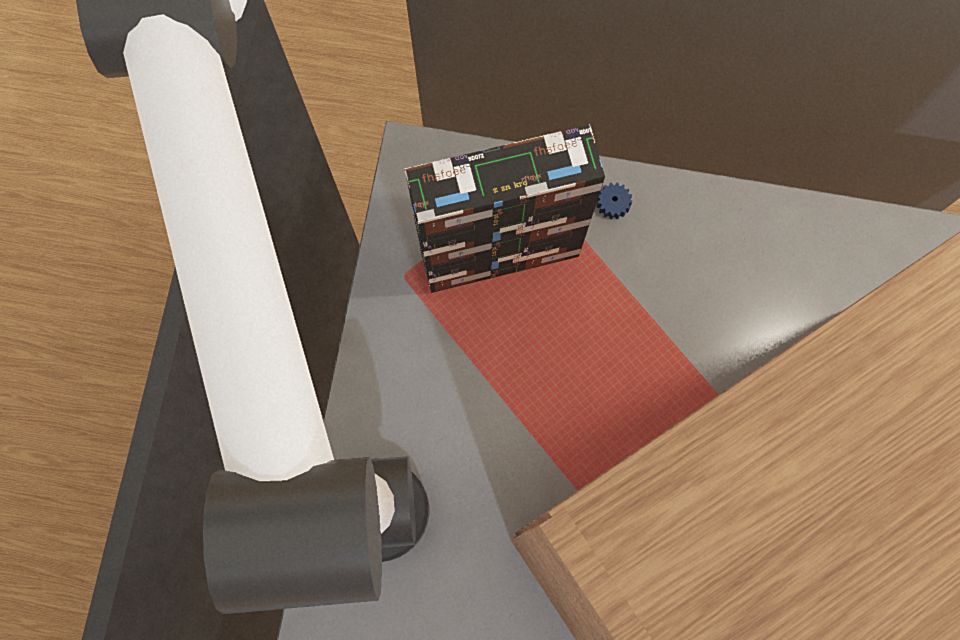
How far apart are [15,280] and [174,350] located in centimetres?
117.8

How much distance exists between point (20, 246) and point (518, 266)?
1.219 metres

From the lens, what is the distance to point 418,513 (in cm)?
116.8

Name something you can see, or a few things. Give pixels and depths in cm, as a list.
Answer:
- box (505,207): 101.4 cm

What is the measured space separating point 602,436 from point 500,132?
70.0 cm

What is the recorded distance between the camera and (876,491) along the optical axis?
60.8cm

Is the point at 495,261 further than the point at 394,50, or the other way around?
the point at 394,50

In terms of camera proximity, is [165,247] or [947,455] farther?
[165,247]

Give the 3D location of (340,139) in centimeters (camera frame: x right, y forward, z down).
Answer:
(-27.9, 206.0, -36.1)

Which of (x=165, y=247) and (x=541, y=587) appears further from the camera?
(x=165, y=247)

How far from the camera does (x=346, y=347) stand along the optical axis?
4.088 feet

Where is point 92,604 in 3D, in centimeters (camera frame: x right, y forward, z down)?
(-35.3, 93.9, 25.9)

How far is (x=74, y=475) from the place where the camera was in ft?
6.277

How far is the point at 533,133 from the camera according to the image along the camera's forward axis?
1.722 metres

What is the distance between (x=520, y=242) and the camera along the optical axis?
1145mm

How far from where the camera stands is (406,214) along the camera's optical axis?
4.210ft

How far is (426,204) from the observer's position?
0.994 m

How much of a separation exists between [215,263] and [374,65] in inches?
59.08
